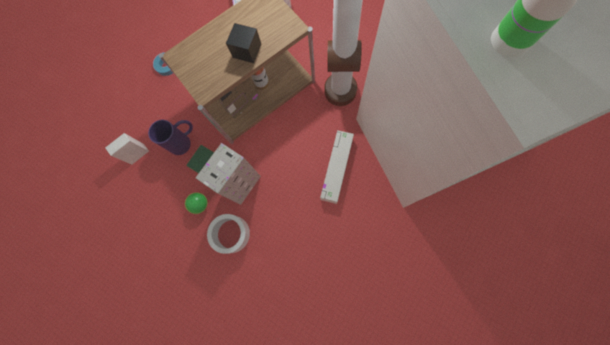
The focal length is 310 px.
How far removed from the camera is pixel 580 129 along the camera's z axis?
0.836 meters

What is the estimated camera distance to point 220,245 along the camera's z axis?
81.2cm

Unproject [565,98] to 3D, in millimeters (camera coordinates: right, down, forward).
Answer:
(277, -79, 329)

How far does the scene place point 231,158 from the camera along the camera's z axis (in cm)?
68.4

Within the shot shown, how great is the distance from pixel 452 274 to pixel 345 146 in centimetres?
42.1

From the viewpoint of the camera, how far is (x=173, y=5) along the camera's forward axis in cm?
101.8

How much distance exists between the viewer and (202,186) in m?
0.868

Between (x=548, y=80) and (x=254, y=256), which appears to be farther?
(x=254, y=256)

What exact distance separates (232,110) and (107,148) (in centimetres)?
34.0

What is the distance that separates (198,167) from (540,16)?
77.7 centimetres

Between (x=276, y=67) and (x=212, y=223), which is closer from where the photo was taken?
(x=212, y=223)

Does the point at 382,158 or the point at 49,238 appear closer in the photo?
the point at 382,158

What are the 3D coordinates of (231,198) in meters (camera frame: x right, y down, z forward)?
(-0.180, 0.062, 0.754)

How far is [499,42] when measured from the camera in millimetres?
337

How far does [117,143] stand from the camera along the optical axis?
32.05 inches

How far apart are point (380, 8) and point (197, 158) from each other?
72.2cm

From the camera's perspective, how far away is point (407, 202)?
30.08 inches
